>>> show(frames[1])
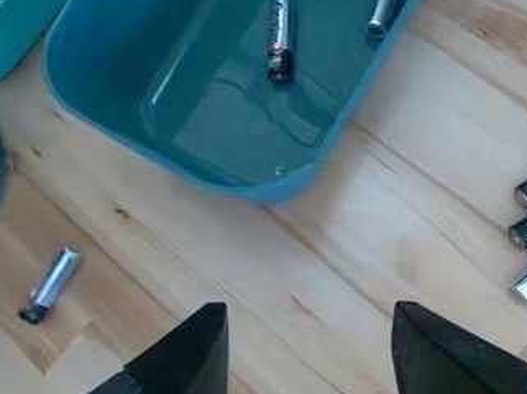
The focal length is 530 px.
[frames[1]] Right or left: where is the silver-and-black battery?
left
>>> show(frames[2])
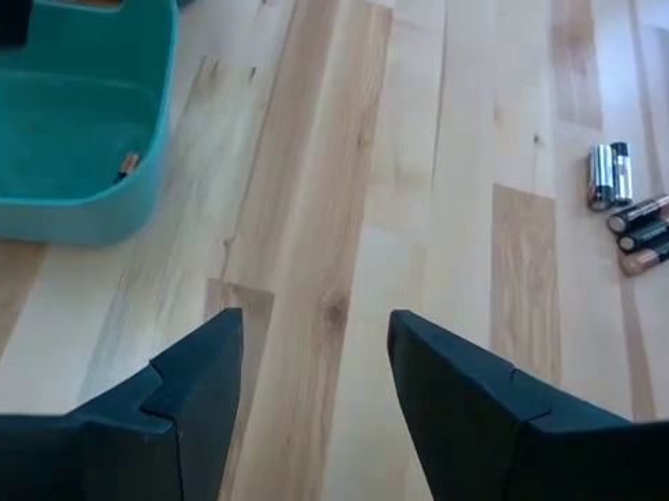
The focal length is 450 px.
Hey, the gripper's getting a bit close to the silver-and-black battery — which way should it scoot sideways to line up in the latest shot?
right
